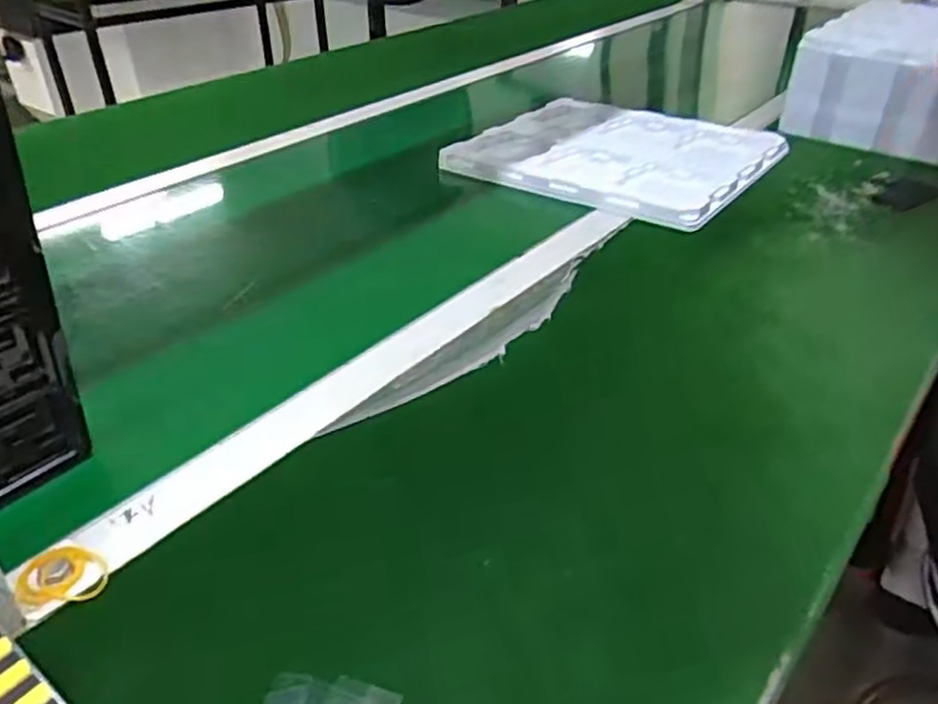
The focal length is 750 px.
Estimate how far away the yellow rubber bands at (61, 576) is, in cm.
39.0
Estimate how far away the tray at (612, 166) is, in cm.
85.7
